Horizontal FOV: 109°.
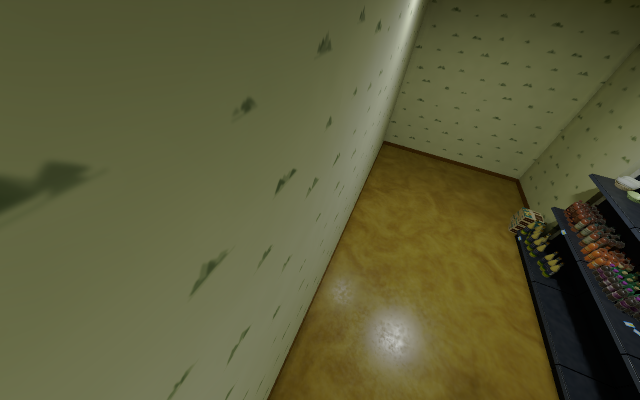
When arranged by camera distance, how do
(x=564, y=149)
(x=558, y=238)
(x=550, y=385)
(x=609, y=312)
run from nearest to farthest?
(x=609, y=312)
(x=550, y=385)
(x=558, y=238)
(x=564, y=149)

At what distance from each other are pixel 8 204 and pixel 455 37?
4.815m

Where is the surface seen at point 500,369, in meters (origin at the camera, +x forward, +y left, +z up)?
(2.178, -1.701, -1.597)

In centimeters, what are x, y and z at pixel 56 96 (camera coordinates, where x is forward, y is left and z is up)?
(17.4, 19.8, 7.8)

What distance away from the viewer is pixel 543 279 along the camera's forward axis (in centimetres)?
278.4

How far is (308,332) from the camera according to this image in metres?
2.239

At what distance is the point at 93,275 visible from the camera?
244mm

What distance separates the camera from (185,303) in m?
0.410

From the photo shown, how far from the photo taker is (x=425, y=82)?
407.5 centimetres

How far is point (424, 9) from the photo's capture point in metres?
3.151

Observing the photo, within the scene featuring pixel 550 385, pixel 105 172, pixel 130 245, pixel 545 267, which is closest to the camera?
pixel 105 172

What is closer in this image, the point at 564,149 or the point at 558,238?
the point at 558,238

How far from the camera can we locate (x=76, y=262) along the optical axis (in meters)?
0.225

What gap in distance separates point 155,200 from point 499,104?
16.593 feet

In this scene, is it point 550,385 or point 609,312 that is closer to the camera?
point 609,312

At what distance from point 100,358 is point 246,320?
1.613ft

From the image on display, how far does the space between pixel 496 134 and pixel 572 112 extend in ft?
3.117

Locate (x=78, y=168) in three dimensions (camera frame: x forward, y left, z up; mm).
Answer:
(201, 210, 27)

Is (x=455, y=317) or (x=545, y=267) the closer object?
(x=455, y=317)

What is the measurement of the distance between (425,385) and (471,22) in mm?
4639

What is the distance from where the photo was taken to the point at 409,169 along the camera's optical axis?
4.454 metres

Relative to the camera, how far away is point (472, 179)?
4.425 meters

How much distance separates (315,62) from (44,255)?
1.896ft
